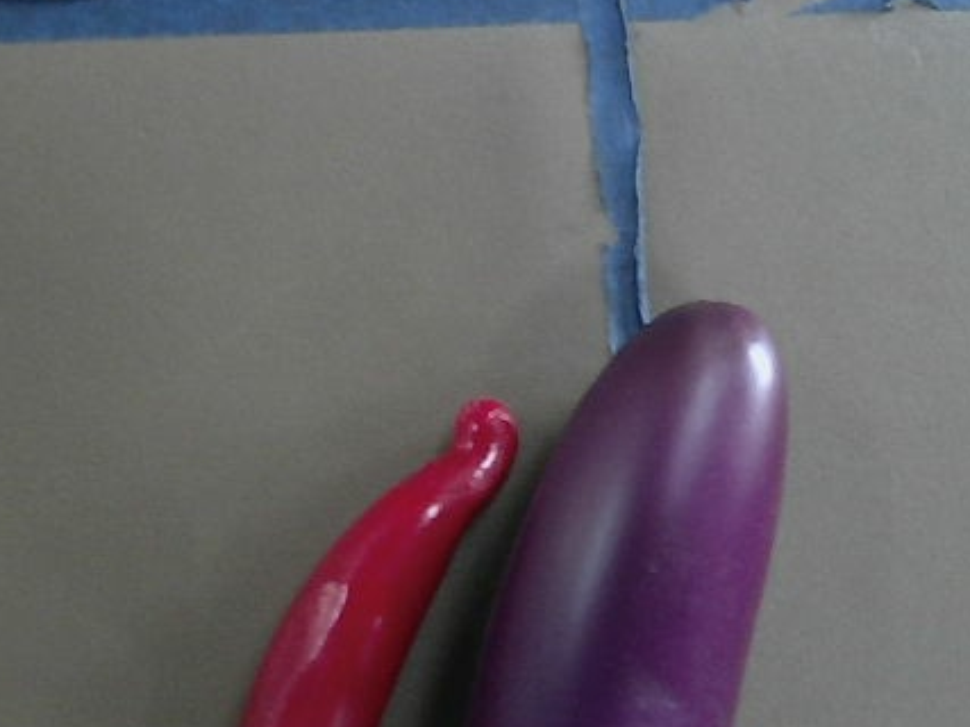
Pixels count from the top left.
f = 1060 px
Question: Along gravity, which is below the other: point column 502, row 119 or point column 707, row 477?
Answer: point column 502, row 119

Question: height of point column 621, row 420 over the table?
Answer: 3 centimetres

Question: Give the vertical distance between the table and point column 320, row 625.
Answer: 2 centimetres

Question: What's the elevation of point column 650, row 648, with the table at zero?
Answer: 4 centimetres

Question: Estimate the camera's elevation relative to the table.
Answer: 19 centimetres

